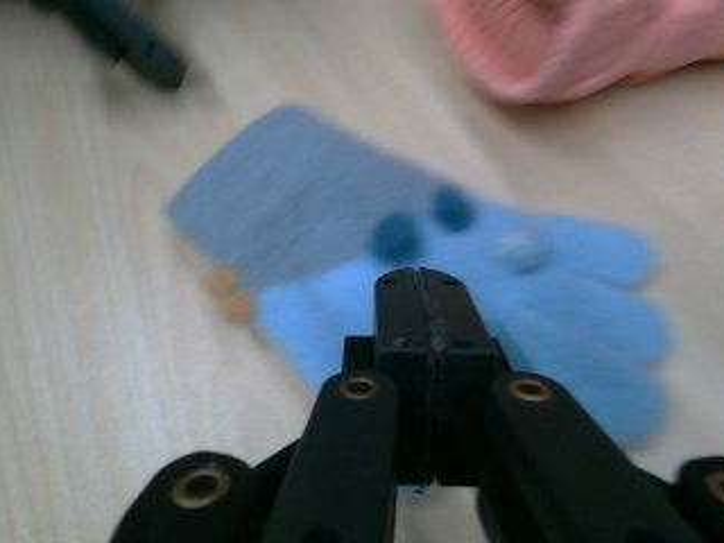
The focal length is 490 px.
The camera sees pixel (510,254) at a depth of 5.0 inches.
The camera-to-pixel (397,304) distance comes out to 3.5 inches.
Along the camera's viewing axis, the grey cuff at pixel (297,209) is 5.3 inches out.
